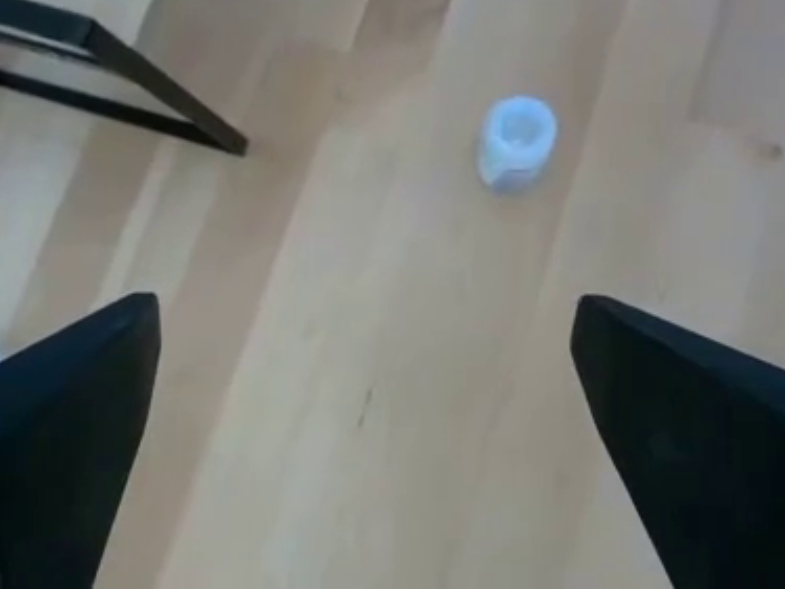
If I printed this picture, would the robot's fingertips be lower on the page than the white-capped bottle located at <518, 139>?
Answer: Yes
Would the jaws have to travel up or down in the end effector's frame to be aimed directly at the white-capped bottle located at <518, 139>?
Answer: Down
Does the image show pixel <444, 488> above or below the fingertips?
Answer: Below
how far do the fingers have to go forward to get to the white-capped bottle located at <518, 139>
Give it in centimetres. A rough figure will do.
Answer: 22 cm
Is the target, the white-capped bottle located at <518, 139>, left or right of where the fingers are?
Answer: Right
